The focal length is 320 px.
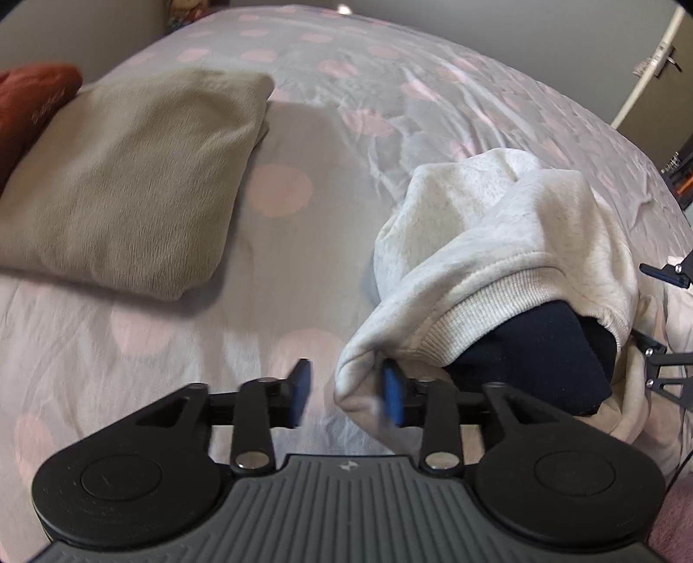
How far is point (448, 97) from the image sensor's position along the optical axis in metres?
0.48

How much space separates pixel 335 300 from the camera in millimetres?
254

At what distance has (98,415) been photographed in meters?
0.17

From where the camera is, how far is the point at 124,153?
0.21 m

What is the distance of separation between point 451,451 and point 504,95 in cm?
78.1

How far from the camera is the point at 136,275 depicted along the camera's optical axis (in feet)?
0.60

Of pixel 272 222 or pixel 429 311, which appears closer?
pixel 429 311

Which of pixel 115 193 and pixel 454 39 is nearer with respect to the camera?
pixel 115 193

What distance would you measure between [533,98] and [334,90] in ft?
1.99

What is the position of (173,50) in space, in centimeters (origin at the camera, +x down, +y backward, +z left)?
(-49.9, -46.6, 36.7)

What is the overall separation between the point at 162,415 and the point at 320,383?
0.509 feet

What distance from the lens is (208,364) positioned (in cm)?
21.3

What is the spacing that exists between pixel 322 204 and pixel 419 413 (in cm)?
24.4

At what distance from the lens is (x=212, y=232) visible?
0.21 metres

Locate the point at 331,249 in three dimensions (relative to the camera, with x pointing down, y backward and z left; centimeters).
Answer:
(-3.2, -27.7, 1.4)

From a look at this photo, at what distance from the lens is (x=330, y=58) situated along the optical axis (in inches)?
18.94

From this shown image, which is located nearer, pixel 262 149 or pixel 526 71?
pixel 262 149
